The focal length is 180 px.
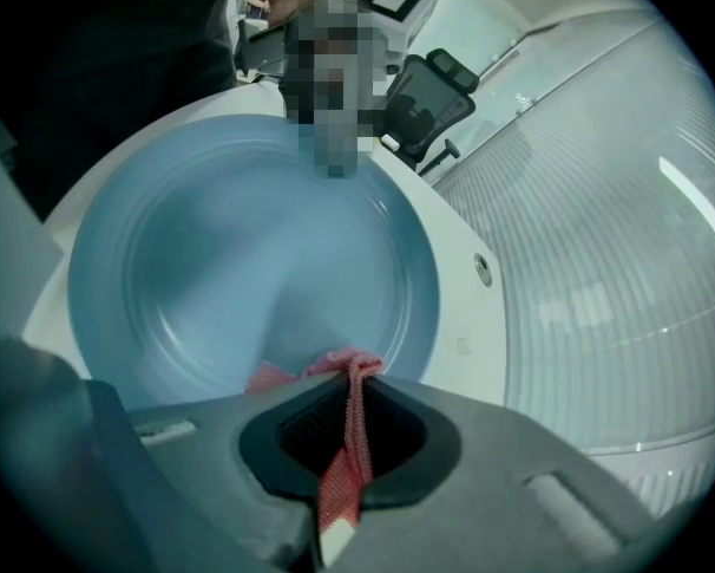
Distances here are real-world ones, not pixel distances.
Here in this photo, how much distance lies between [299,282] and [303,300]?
1.3cm

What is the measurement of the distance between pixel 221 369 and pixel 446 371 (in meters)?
0.20

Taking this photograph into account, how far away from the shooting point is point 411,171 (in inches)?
10.43

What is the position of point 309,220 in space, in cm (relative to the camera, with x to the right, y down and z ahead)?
(-4.1, -5.7, 14.4)

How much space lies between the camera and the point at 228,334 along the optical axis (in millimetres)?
94

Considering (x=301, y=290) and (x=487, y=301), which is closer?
(x=301, y=290)

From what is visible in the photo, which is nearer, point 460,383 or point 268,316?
point 268,316

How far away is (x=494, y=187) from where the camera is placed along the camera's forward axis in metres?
0.48

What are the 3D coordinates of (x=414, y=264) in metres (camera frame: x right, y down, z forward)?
(0.055, -0.021, 0.166)

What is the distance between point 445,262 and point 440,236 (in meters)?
0.04

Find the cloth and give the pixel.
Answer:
(352, 434)

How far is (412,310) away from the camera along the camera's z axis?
154mm

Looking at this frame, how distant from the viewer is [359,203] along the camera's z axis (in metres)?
0.17

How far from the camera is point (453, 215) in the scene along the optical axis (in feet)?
0.96

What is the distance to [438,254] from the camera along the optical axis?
0.738 ft

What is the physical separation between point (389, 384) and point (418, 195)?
0.26 m

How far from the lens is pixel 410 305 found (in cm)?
15.7

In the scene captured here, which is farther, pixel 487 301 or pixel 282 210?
pixel 487 301
